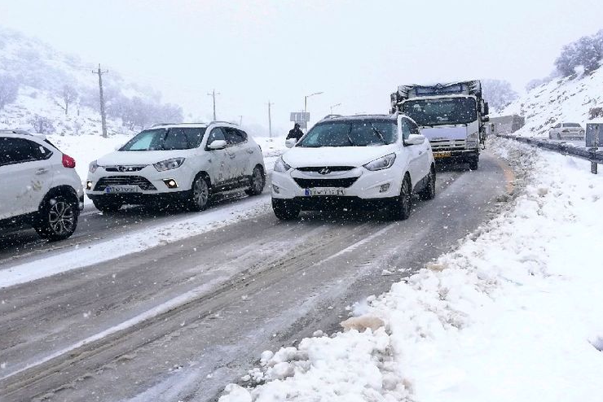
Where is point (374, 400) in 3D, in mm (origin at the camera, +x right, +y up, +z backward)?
(376, -1035, -3142)

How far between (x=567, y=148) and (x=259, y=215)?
10.4 meters

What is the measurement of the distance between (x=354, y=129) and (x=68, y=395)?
8.07 metres

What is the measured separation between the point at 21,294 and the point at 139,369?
255 centimetres

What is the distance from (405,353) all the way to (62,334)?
8.82 ft

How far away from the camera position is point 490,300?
15.9ft

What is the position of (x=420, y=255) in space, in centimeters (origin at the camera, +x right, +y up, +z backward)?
(139, -65, -717)

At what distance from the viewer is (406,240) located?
822cm

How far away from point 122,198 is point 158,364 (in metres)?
7.83

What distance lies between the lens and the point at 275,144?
2019 inches

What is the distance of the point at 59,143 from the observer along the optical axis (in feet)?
107

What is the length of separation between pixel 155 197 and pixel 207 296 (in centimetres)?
587

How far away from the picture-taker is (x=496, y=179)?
52.9 feet

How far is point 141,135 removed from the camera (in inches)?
504

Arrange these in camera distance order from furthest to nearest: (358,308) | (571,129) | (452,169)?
(571,129) → (452,169) → (358,308)

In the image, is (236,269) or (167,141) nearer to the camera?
(236,269)

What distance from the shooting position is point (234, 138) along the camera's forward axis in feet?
45.1

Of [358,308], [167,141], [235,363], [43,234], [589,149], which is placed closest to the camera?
[235,363]

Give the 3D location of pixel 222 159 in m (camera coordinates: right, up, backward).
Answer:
(-1.68, 0.89, -12.84)

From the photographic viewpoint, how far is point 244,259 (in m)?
7.34

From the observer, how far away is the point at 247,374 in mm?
3839

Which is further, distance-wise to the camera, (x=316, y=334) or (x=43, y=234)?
(x=43, y=234)
